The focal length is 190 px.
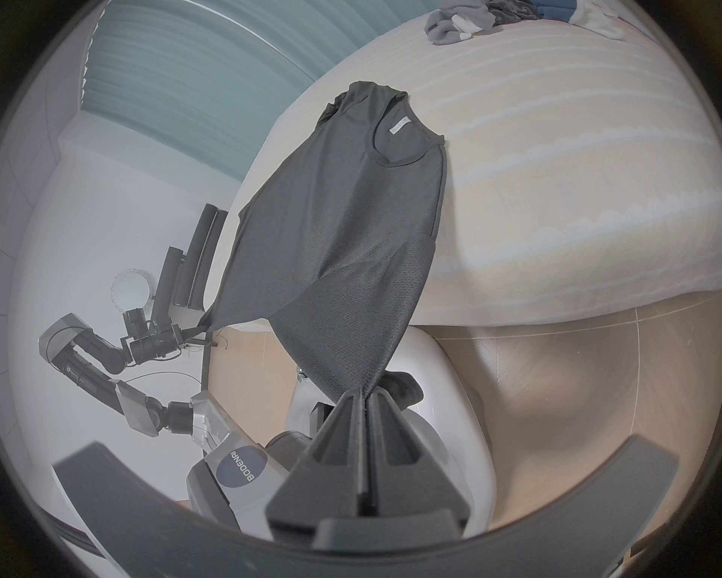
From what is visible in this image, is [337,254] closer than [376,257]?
No

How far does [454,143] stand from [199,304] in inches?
98.47

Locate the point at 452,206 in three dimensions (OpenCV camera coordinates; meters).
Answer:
(0.080, -0.071, 0.153)

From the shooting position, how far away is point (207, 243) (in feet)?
6.124

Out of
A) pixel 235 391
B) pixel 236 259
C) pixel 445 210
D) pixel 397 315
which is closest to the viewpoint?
pixel 397 315

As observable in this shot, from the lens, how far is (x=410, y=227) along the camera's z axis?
15.8 centimetres

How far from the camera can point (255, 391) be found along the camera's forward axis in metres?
1.130

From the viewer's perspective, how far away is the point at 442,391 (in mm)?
276

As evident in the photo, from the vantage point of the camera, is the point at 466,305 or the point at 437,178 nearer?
the point at 437,178

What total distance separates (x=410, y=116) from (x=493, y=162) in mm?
149

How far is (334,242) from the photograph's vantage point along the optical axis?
0.212 metres

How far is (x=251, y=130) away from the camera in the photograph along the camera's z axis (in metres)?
1.496

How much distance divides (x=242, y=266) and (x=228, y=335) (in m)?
1.695

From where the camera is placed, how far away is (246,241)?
1.487ft

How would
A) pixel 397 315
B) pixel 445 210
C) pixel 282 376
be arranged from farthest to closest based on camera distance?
pixel 282 376
pixel 445 210
pixel 397 315

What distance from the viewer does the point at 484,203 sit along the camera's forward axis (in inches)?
5.39

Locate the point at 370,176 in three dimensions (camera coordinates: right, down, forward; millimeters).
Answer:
(12, -130, 207)

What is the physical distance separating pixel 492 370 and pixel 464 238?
0.453 meters

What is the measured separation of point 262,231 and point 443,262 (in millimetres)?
395

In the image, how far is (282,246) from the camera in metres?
0.316

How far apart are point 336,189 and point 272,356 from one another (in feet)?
3.588

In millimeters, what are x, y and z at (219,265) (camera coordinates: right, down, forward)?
(-552, -90, 660)
